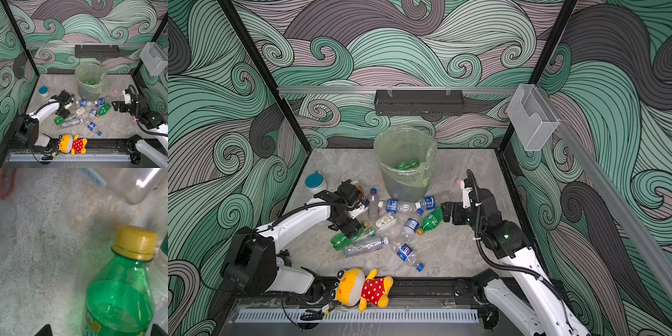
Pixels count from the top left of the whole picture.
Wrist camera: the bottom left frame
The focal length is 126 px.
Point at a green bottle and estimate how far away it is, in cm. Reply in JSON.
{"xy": [117, 308], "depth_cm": 9.0}
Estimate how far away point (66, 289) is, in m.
0.15
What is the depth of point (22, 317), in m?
0.18
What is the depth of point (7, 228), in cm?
13.4
